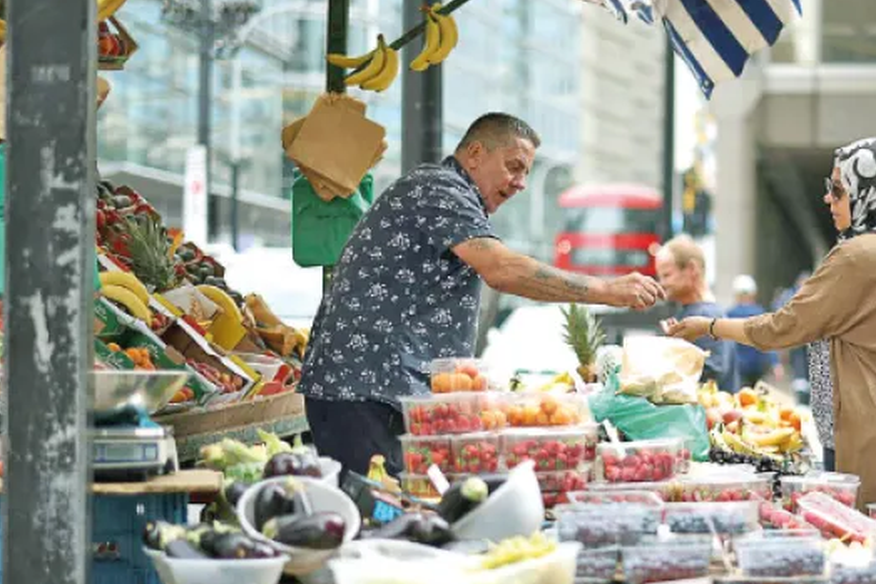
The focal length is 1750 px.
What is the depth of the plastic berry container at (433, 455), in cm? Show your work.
Edge pixels: (402, 455), (453, 455)
Real span ≈ 15.8 cm
Span in the image = 453 − 402 = 51 px
Depth = focal length × real span ÷ span in the image = 1750 × 15.8 ÷ 51 = 542.2 cm
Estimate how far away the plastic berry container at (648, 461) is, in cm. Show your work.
Edge pixels: (596, 464), (689, 459)
Real span ≈ 30.3 cm
Span in the image = √((689 − 596)² + (464 − 459)²) = 93 px
Depth = focal length × real span ÷ span in the image = 1750 × 30.3 ÷ 93 = 570.2 cm
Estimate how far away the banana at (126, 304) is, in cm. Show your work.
Edge pixels: (103, 286), (152, 319)
Real span ≈ 24.6 cm
Span in the image = √((152 − 103)² + (319 − 286)²) = 59 px
Depth = focal length × real span ÷ span in the image = 1750 × 24.6 ÷ 59 = 729.7 cm
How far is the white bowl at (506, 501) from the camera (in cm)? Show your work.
Edge pixels: (455, 538), (533, 463)
Real span ≈ 28.4 cm
Span in the image = √((533 − 455)² + (538 − 463)²) = 108 px
Depth = focal length × real span ÷ span in the image = 1750 × 28.4 ÷ 108 = 460.2 cm
